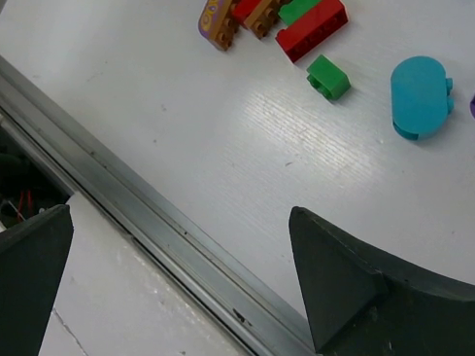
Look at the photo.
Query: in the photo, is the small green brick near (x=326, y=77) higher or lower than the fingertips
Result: higher
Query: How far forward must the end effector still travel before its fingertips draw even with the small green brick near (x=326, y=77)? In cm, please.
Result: 19.5 cm
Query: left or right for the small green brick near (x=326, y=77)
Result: right
